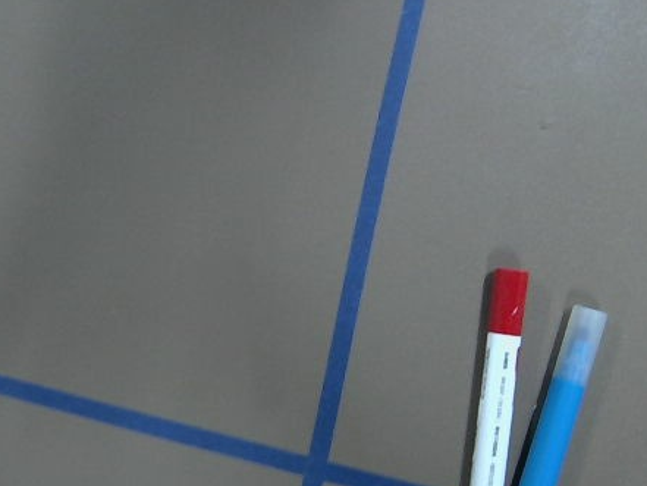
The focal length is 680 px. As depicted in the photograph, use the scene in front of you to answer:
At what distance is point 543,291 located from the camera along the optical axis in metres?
0.338

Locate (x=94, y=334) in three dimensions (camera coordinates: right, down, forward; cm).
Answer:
(-11.9, 4.8, 34.5)

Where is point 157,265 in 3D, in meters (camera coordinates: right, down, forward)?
(-0.086, 0.011, 0.345)

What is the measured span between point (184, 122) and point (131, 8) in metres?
0.068

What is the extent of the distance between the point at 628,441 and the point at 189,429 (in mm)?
212

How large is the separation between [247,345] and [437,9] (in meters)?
0.194

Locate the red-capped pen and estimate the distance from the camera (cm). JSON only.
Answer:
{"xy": [493, 425], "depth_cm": 32.3}

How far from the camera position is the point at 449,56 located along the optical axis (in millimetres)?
342

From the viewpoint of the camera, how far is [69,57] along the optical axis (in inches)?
13.76

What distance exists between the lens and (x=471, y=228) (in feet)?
1.114

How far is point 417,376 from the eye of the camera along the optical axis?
0.339 meters

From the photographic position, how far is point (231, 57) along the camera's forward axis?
0.346 m

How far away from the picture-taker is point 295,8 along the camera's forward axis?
34.5 centimetres

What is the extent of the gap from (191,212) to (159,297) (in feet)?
0.154

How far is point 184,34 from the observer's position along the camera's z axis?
347 mm
